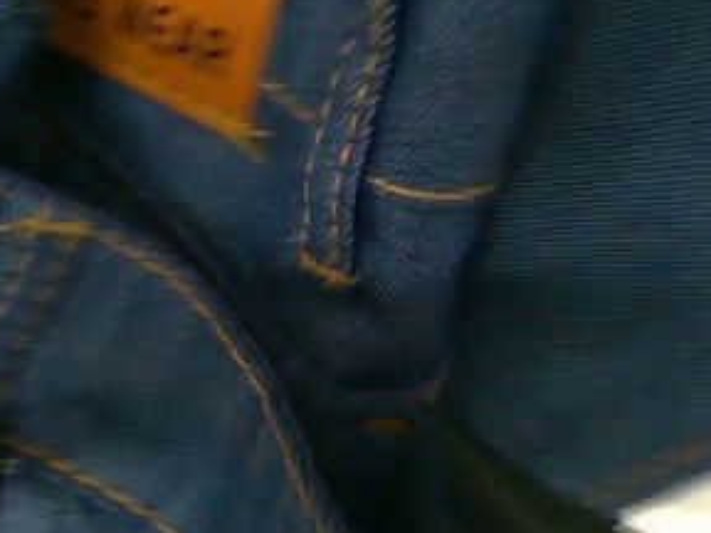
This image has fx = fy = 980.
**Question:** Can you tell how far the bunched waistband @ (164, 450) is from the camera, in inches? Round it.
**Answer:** ~5in

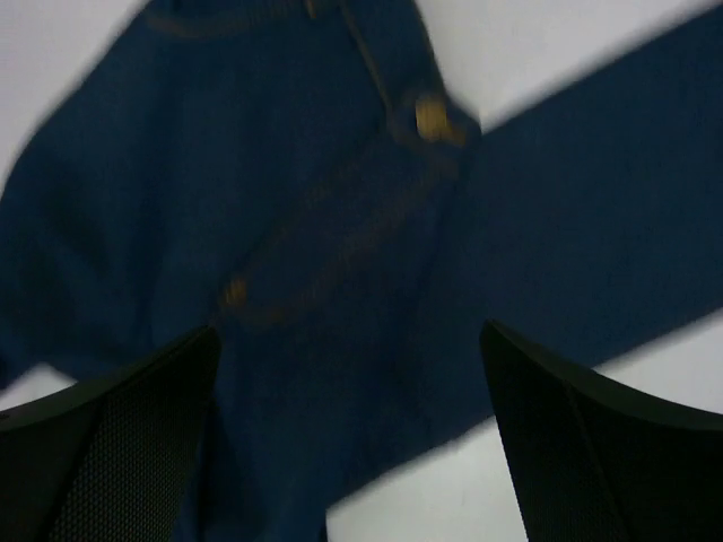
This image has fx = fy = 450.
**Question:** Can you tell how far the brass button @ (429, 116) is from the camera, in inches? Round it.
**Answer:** ~11in

